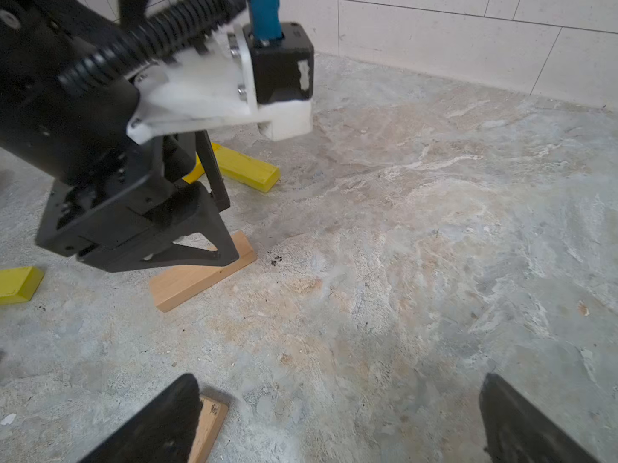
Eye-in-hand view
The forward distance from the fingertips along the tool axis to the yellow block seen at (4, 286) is 14.4 cm.
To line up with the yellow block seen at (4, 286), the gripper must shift left.
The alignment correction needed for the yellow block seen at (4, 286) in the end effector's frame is 30.2 cm to the left and 7.6 cm down.
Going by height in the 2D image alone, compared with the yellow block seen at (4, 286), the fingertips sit lower.
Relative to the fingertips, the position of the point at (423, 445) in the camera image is lower.
